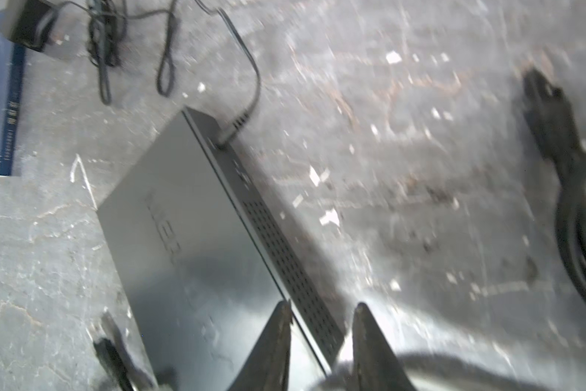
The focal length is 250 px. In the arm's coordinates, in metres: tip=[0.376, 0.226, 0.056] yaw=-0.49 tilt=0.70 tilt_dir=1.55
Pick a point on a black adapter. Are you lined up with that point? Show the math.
Black adapter: pixel (27, 20)
Spot straight below the gripper: (348, 281)
Gap right in the image ≈ -0.327 m
Gap up in the image ≈ 0.219 m
Image right, in the arm's axes = (cos(yaw), sin(yaw)) = (cos(-0.49), sin(-0.49)) = (0.882, -0.471)
Image up, in the arm's axes = (-sin(yaw), cos(yaw)) = (0.471, 0.882)
Move = gap right · image right + gap up · image up = -0.327 · (0.882, -0.471) + 0.219 · (0.471, 0.882) = (-0.185, 0.347) m
Goal = tip + move = (0.376, 0.226) + (-0.185, 0.347) = (0.191, 0.573) m
Length of the move = √((-0.185)² + 0.347²) = 0.393 m
Lined up (within 0.02 m)? 0.393 ≥ 0.02, so no
